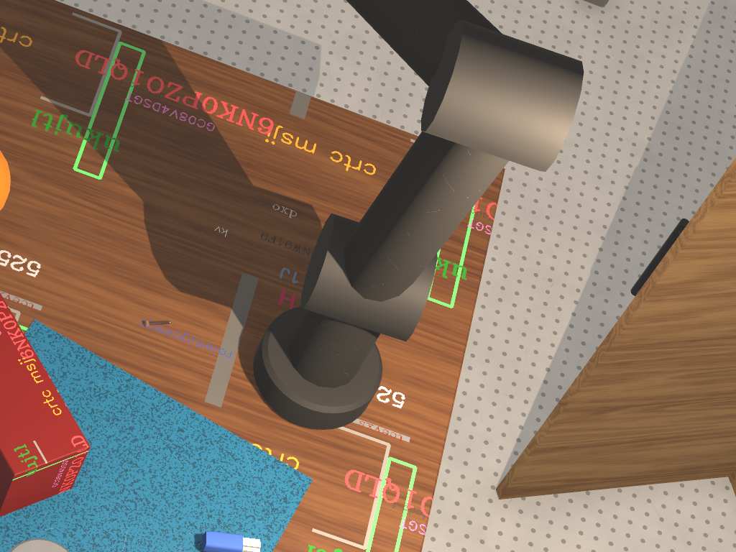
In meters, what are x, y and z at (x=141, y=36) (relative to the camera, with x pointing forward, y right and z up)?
(2.282, -0.205, 0.217)

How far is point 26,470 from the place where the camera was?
191.5 cm

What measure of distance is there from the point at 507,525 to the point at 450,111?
135.6 centimetres

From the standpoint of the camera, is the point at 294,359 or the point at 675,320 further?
the point at 675,320

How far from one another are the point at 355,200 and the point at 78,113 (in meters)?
0.26

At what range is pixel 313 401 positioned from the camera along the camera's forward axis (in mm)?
2076

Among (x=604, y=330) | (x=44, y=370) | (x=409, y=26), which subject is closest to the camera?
(x=409, y=26)

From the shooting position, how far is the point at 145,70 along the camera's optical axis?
7.417 feet

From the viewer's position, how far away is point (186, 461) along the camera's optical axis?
6.712ft

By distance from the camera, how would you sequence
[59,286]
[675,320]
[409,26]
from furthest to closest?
[675,320], [59,286], [409,26]

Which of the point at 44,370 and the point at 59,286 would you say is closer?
the point at 44,370

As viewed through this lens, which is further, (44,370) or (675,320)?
(675,320)

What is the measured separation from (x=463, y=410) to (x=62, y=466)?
1.14 m

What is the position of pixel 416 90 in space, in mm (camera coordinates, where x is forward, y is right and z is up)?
(3299, 64, 243)

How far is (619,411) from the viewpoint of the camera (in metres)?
2.85

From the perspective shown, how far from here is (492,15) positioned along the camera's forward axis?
3.42 meters

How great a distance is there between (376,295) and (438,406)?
22.1 centimetres

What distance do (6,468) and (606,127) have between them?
1.60 meters

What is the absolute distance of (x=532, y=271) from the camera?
3.19 m

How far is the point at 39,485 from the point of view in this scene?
1.96m

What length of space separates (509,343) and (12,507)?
1.24 m

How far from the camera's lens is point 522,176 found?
10.739 ft

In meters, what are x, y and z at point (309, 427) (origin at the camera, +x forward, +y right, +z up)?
(2.097, -0.049, -0.126)
